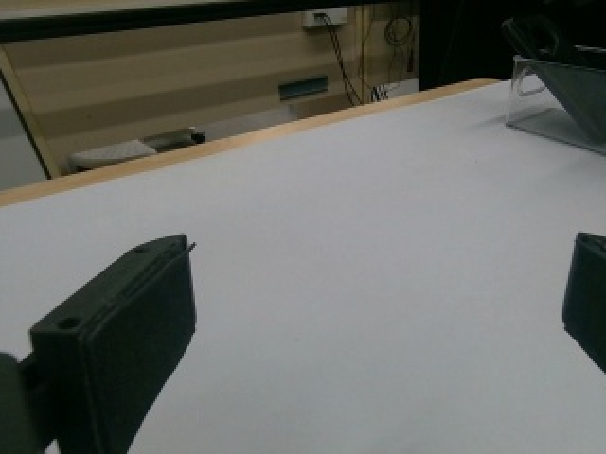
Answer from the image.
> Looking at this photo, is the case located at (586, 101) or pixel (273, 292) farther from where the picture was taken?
case located at (586, 101)
